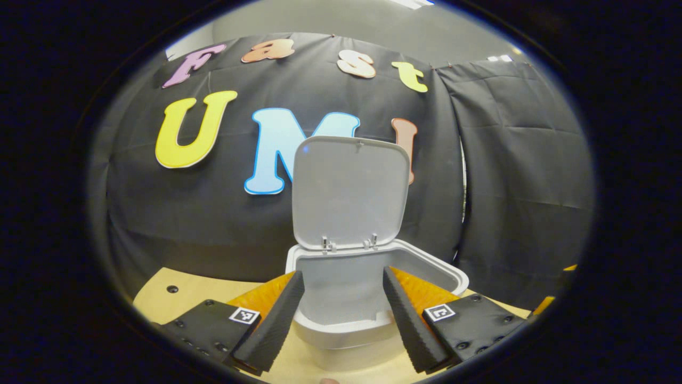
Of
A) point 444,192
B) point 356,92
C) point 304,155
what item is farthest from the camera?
point 444,192

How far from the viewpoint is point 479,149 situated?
2.289ft

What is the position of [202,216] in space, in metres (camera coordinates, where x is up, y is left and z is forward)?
(-0.079, 0.470, 0.439)

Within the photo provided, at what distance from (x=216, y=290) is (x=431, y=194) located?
1037mm

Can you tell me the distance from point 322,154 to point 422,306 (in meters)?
0.27

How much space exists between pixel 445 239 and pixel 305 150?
0.95 meters

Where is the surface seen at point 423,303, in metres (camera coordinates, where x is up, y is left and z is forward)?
(-0.074, -0.051, 0.075)

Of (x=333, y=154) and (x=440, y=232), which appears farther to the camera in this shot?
(x=440, y=232)

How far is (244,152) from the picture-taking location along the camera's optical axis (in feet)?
1.54

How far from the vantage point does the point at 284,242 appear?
54.3 cm

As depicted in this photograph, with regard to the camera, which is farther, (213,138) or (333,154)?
(213,138)

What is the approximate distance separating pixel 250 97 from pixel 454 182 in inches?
42.42

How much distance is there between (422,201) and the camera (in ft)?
2.41

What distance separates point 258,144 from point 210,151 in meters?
0.18

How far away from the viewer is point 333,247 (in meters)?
0.31

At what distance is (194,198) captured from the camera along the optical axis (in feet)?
1.39

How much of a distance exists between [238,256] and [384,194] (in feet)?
1.76

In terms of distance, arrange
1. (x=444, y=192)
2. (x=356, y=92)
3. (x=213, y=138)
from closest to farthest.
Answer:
(x=213, y=138) < (x=356, y=92) < (x=444, y=192)

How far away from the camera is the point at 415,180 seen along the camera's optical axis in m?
0.70

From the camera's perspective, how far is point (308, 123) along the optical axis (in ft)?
1.73

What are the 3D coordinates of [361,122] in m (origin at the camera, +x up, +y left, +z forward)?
(0.322, -0.083, 0.592)

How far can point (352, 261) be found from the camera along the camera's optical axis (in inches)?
12.31

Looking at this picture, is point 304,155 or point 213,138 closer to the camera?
point 304,155
